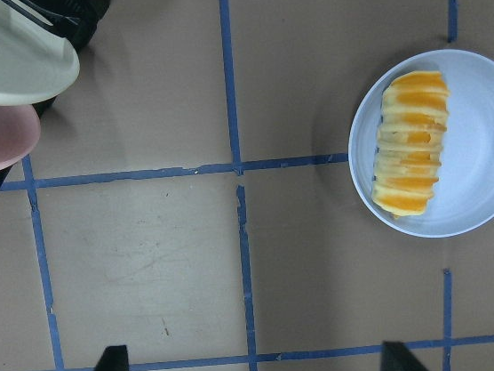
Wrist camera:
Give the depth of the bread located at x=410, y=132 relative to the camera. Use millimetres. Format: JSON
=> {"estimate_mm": 421}
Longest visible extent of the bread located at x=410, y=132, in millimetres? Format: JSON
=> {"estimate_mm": 152}
